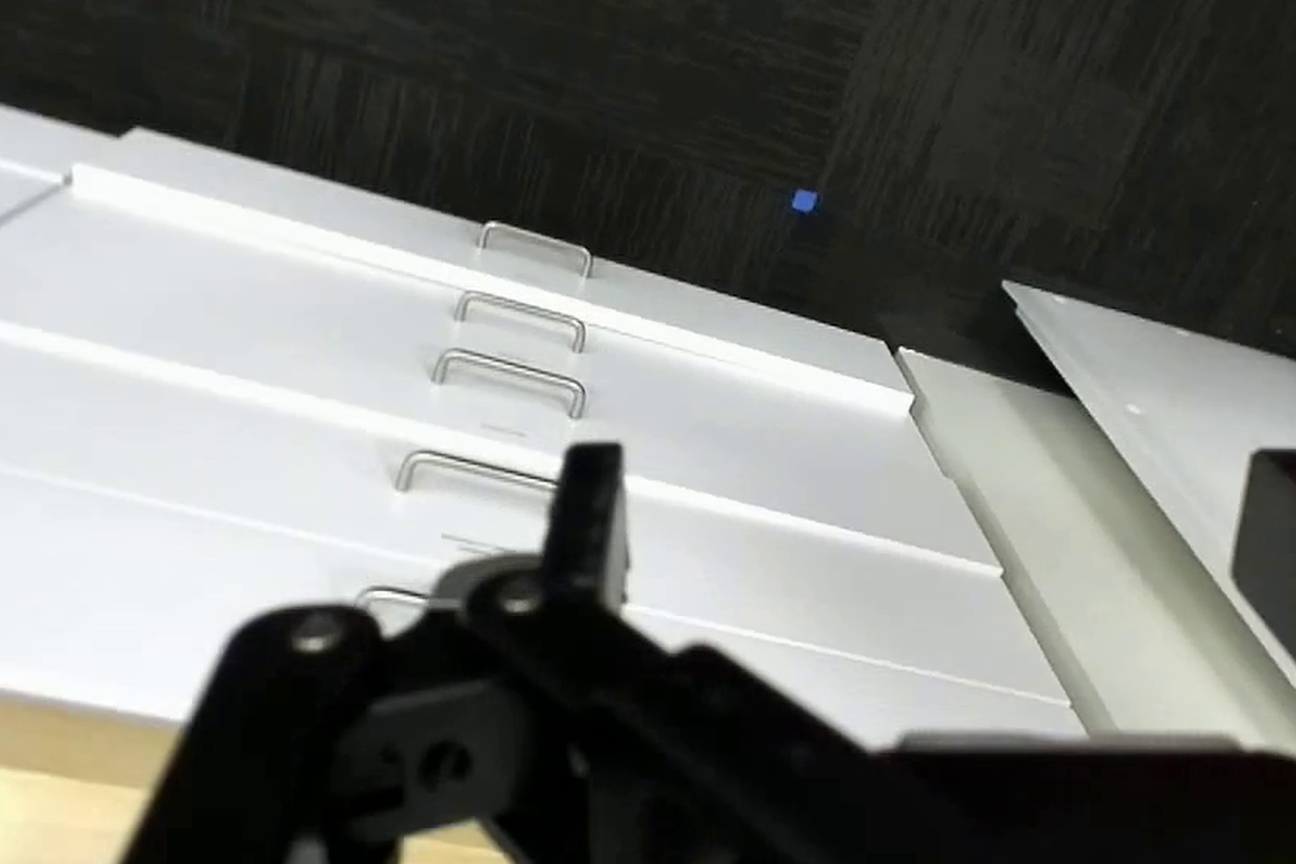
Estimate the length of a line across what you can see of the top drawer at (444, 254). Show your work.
Physical size ≈ 77.0 cm
Endpoints: (85, 157), (900, 377)
Apparent size = √((900 - 85)² + (377 - 157)²) = 844 px
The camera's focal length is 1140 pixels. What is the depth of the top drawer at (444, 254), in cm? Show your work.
Depth = focal length · physical size / apparent size = 1140 · 77.0 / 844 = 104.0 cm
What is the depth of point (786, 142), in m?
1.266
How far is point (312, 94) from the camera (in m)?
1.207
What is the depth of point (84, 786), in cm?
44.5
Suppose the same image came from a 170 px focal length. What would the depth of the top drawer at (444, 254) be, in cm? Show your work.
Depth = focal length · physical size / apparent size = 170 · 77.0 / 844 = 15.5 cm
